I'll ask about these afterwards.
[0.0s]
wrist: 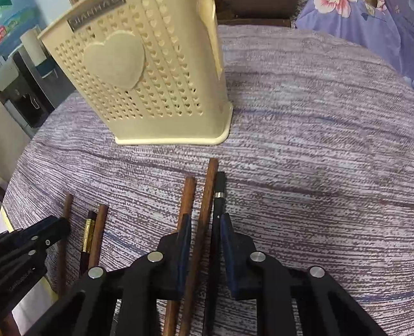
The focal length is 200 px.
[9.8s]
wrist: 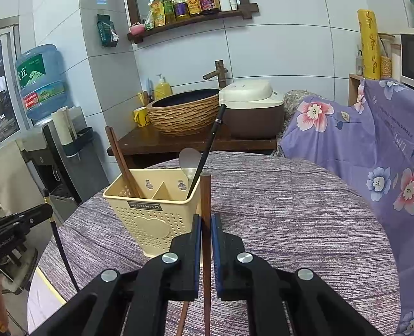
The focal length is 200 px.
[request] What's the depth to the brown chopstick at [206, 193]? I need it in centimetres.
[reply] ~11.5 centimeters
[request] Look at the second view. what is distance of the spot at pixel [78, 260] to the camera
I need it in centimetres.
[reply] ~33.3 centimeters
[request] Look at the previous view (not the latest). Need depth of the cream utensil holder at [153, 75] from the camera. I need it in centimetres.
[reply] ~12.6 centimeters
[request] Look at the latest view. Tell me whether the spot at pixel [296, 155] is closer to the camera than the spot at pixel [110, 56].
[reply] yes
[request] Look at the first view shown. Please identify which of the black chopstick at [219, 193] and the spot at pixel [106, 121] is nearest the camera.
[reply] the black chopstick at [219, 193]
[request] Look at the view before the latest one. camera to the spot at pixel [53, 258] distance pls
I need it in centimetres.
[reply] ~14.2 centimeters
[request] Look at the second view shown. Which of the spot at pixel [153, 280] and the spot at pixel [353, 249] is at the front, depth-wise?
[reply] the spot at pixel [153, 280]
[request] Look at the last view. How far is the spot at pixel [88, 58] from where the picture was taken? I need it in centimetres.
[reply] ~71.9 centimeters
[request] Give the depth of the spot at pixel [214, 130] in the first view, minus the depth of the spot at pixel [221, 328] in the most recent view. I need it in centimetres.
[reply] -3.2 centimeters
